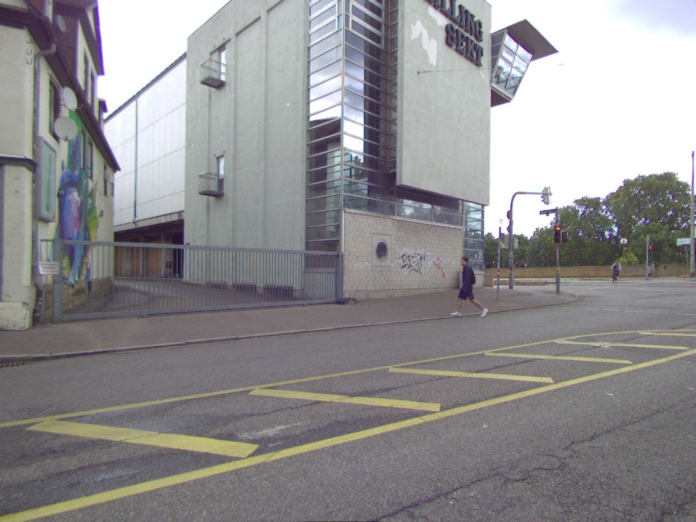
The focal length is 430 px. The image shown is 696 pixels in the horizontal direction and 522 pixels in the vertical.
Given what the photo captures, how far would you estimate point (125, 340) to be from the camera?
847 centimetres

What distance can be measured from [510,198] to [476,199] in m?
4.36

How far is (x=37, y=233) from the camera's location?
35.0 ft

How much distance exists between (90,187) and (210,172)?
821 centimetres

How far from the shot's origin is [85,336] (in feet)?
28.5

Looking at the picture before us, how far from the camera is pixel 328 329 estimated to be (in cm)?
1000

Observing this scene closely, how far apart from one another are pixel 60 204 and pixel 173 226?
2550 cm

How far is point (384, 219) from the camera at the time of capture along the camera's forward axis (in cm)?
1955

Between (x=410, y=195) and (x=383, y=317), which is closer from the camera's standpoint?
(x=383, y=317)

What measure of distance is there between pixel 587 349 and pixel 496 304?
8.39m

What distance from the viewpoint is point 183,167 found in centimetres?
2753

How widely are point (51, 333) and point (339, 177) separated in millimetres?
11518

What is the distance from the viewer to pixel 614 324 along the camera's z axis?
32.6 feet

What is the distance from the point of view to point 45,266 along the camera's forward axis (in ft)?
33.6

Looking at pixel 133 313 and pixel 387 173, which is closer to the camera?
pixel 133 313

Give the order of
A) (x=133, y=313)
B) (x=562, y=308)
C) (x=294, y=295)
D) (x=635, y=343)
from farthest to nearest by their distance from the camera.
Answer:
(x=294, y=295), (x=562, y=308), (x=133, y=313), (x=635, y=343)

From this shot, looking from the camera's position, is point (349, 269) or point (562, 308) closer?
point (562, 308)

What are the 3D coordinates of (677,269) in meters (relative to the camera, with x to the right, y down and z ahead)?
(31.99, 0.75, 41.96)

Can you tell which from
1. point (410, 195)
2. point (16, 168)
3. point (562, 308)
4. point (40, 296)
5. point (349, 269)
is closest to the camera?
point (16, 168)

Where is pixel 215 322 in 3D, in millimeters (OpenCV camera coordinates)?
(-3315, 1475, 10683)

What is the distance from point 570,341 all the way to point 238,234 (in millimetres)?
18237

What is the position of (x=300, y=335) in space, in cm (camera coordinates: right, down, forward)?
(-102, 155, 924)

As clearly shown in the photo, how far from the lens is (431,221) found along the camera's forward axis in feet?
72.7
